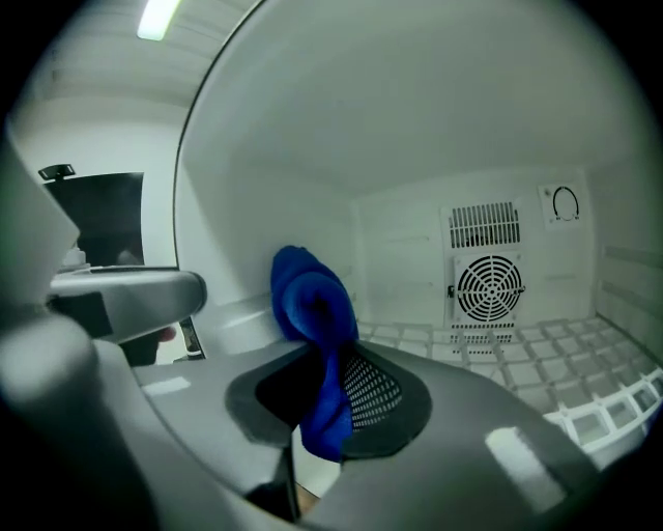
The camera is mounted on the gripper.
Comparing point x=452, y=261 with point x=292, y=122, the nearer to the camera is point x=292, y=122.
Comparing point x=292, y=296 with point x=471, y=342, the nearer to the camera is point x=292, y=296.
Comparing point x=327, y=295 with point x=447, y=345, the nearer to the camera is point x=327, y=295.
